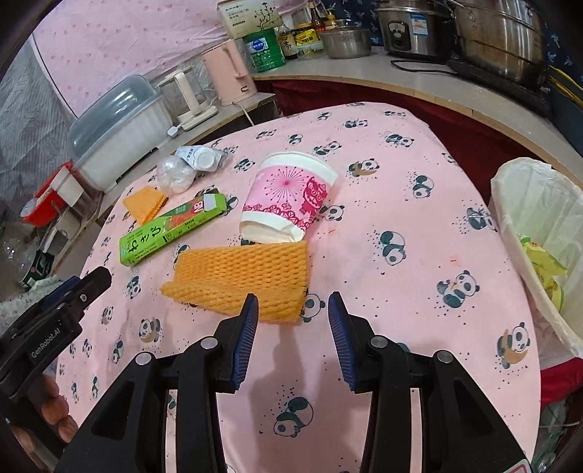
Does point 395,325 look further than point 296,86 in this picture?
No

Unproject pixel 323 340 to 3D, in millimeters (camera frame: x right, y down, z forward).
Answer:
(21, 67, 146)

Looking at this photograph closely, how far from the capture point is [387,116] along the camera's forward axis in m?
0.286

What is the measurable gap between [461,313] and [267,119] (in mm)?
759

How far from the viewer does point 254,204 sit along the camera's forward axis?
0.650 feet

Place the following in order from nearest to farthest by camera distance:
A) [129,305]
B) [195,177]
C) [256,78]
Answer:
[129,305] → [195,177] → [256,78]

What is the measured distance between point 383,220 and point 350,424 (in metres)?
0.165

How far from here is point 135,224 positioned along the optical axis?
1.091 ft

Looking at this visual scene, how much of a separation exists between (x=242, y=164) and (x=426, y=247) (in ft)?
0.889

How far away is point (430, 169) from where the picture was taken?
0.664 feet

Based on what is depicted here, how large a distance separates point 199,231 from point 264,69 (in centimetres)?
79.5

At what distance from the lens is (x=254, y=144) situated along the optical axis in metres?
0.347

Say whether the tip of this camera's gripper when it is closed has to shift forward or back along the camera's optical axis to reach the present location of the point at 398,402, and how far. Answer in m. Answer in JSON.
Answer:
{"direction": "back", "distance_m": 0.084}

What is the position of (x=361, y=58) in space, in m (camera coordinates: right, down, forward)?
(0.221, -0.603, 0.521)

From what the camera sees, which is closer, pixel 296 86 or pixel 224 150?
pixel 224 150

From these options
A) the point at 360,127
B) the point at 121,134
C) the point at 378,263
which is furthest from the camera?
the point at 121,134

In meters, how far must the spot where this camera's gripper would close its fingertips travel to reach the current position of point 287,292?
0.033

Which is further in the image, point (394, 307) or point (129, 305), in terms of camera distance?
point (129, 305)

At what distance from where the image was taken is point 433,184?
0.628ft

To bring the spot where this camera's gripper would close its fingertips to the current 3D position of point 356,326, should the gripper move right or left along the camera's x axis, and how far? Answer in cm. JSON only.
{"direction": "right", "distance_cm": 2.4}

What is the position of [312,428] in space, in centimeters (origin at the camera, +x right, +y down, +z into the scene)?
(1.2, 12.0, 11.1)

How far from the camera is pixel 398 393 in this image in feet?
0.158

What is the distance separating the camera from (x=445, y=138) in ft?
1.128

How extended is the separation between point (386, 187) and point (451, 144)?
0.305m

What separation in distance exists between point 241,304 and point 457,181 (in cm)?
23.6

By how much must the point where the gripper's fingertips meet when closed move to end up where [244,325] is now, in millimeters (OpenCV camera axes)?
(-22, -1, -36)

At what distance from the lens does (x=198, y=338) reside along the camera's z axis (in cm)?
17.3
